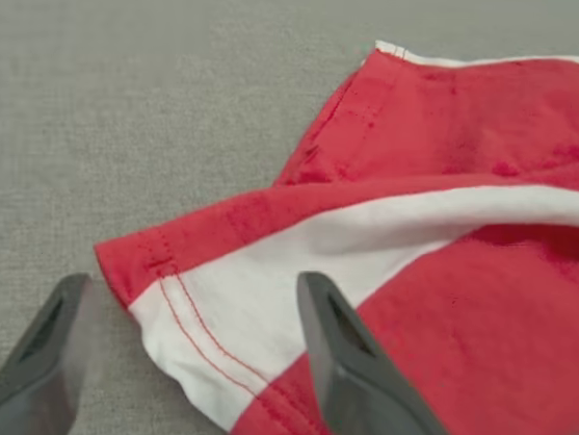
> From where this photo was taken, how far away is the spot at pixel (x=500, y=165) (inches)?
8.1
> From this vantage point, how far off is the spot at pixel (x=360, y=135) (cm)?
23.2
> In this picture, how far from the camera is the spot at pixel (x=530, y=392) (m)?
0.134
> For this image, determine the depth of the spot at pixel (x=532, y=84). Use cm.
24.2
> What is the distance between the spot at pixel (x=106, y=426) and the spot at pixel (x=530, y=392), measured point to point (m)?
0.111
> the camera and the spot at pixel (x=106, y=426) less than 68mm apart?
no
